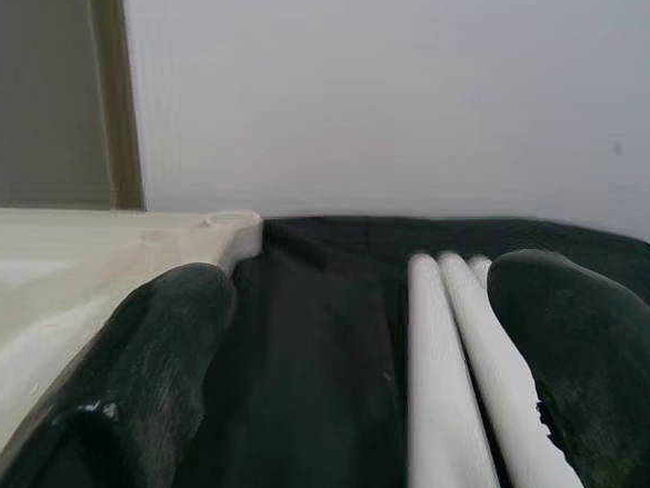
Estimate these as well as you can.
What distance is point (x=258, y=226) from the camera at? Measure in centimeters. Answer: It's 47 centimeters away.
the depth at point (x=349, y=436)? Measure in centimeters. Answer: Its depth is about 23 centimeters.
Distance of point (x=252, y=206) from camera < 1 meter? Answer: yes
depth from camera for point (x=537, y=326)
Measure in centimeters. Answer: About 8 centimeters from the camera.
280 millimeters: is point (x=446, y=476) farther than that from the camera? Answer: no
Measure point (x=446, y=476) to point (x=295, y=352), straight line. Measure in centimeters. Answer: It's about 14 centimeters.
